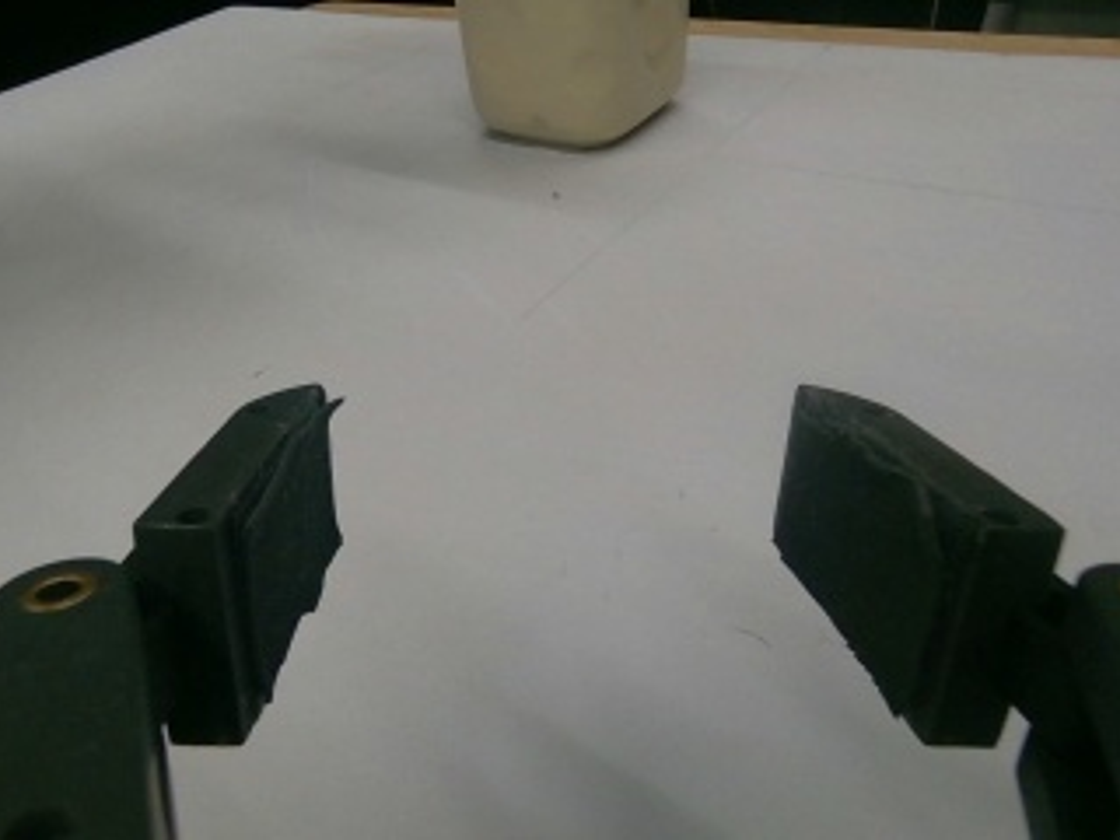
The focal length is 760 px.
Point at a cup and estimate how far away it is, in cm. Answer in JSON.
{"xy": [572, 64], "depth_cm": 30.0}
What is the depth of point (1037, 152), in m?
0.277
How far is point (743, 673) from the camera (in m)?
0.142
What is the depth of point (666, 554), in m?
0.164
